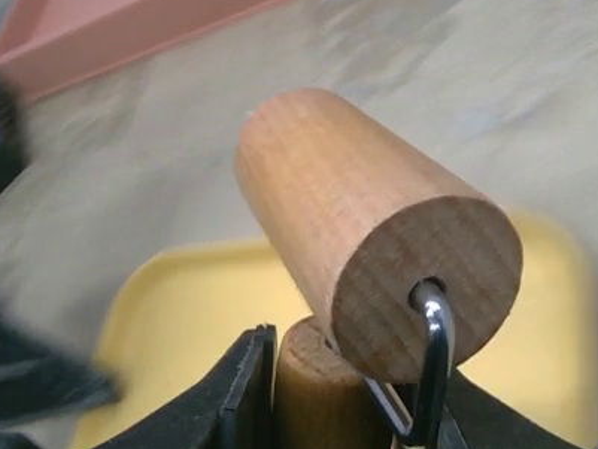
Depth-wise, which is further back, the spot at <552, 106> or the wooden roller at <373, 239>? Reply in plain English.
Seen from the camera, of the spot at <552, 106> and the wooden roller at <373, 239> the further one is the spot at <552, 106>.
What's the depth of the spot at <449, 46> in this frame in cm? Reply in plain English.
Measured from the camera, the spot at <449, 46> is 27.9 centimetres away.
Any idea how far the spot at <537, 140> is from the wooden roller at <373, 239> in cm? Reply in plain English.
The spot at <537, 140> and the wooden roller at <373, 239> sit about 17.4 centimetres from each other.
